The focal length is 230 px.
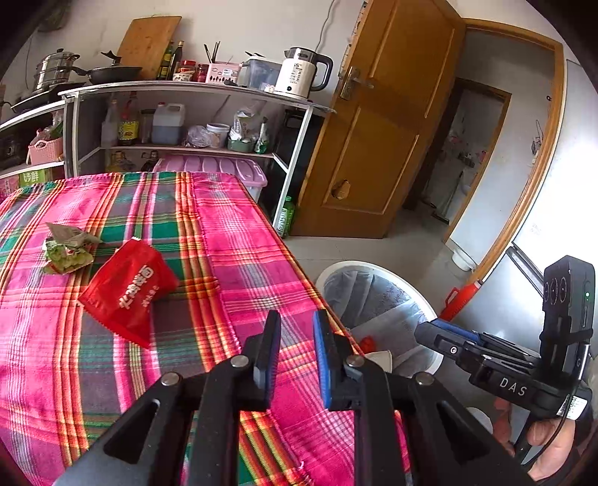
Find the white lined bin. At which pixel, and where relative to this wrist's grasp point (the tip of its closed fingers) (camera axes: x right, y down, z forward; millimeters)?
[374, 267], offset (151, -15, 290)

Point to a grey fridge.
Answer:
(553,224)

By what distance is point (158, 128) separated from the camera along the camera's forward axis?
85.6cm

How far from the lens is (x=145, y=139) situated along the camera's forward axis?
0.88 meters

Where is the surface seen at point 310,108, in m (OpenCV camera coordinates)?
(0.060, -0.615, 0.808)

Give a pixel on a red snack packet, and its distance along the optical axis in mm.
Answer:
[129,293], 151 mm

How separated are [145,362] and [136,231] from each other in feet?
0.59

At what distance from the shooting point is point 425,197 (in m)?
2.76

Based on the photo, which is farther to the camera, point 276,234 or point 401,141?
point 401,141

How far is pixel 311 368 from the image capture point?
18.2 cm

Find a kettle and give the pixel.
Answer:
(299, 73)

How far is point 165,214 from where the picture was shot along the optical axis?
29.0 cm

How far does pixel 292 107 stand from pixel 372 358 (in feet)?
4.30

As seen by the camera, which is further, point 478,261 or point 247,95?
point 478,261

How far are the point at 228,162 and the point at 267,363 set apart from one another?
1205 millimetres

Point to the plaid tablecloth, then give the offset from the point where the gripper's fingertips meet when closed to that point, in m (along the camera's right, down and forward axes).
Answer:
(231, 254), offset (-0.076, -0.039, 0.141)

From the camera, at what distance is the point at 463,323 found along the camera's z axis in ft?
1.93

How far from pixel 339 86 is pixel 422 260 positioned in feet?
4.67

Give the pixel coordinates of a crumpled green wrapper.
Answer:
(67, 251)

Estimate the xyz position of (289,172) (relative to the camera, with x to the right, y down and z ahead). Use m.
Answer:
(-0.026, -0.377, 0.981)

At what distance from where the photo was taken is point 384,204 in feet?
4.70

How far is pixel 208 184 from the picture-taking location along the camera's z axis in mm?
403

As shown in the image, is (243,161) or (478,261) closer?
(243,161)
